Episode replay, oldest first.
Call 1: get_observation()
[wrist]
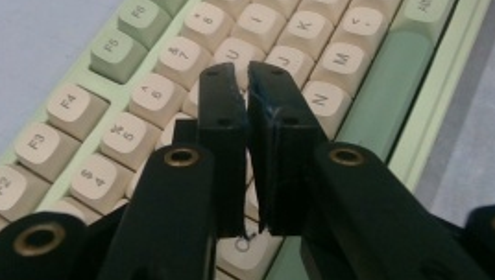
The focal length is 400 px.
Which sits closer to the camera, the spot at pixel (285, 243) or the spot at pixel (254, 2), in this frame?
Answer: spot at pixel (285, 243)
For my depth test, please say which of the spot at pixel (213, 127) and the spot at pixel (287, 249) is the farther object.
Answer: spot at pixel (287, 249)
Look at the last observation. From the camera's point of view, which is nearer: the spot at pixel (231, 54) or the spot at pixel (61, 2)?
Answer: spot at pixel (231, 54)
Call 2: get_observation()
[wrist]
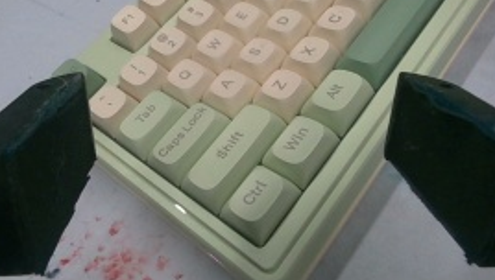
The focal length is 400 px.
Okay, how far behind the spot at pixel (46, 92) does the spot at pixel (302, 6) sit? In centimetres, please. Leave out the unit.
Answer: 8.2
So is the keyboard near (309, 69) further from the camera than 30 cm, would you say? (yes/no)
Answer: No.
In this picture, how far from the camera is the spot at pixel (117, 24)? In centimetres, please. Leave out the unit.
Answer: 18.1
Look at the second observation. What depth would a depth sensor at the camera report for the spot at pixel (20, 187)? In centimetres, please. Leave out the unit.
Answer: 6.9
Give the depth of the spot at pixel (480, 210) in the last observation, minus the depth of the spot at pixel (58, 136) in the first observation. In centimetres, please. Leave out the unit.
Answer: -6.4
